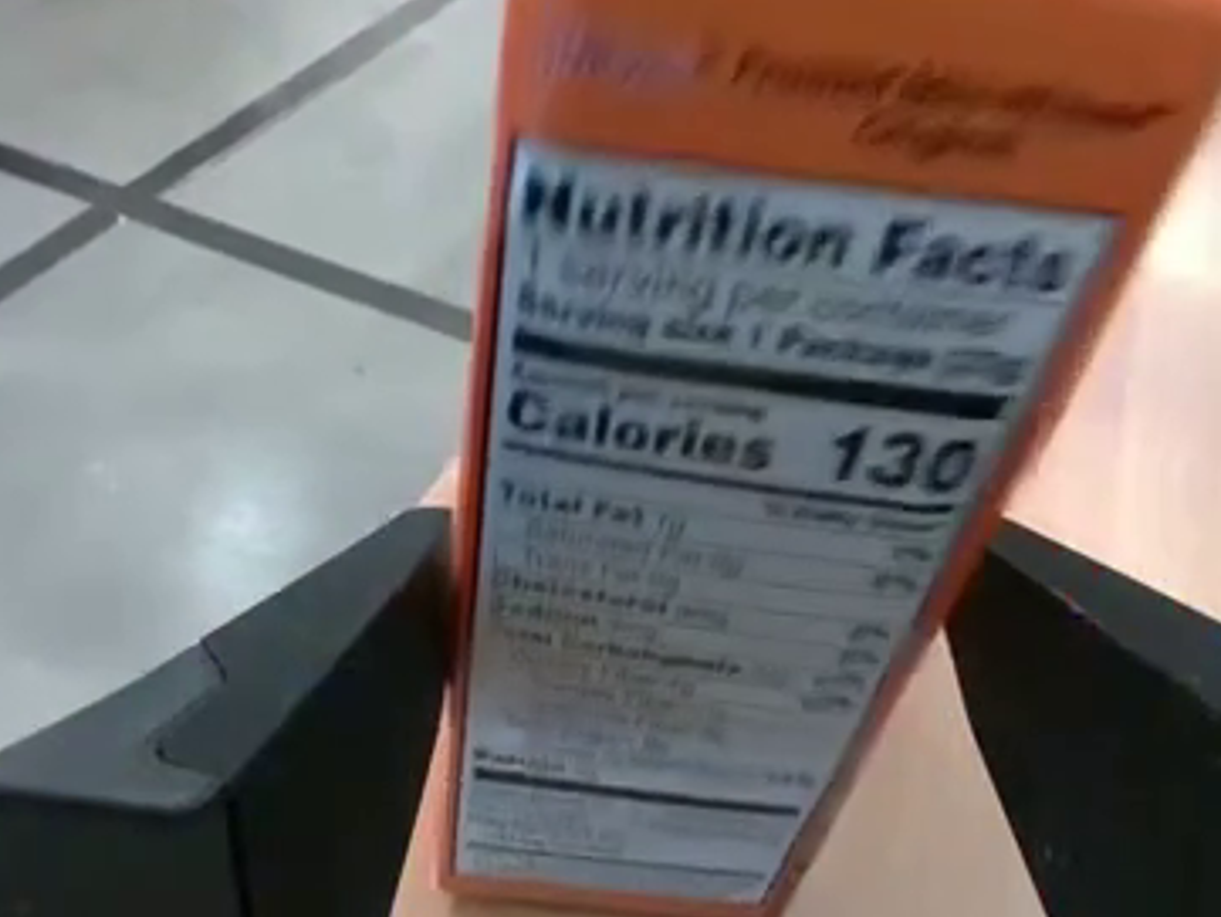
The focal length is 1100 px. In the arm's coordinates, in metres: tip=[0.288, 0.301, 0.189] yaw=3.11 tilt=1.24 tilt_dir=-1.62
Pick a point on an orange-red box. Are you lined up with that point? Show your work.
Orange-red box: pixel (776, 431)
Spot straight below the gripper: (714, 562)
Gap right in the picture ≈ 0.001 m
Gap up in the picture ≈ -0.016 m (as if seen from straight overhead; perspective puts the point's pixel above the landing spot)
Picture right, in the arm's axes = (cos(yaw), sin(yaw)) = (cos(3.11), sin(3.11)) = (-1.000, 0.032)
Picture up, in the arm's axes = (-sin(yaw), cos(yaw)) = (-0.032, -1.000)
Move = gap right * picture right + gap up * picture up = 0.001 * (-1.000, 0.032) + (-0.016) * (-0.032, -1.000) = (0.000, 0.016) m
Goal = tip + move = (0.288, 0.301) + (0.000, 0.016) = (0.288, 0.317) m
Length of the move = sqrt(0.000^2 + 0.016^2) = 0.016 m
Lined up (within 0.02 m)? 0.016 < 0.02, so yes
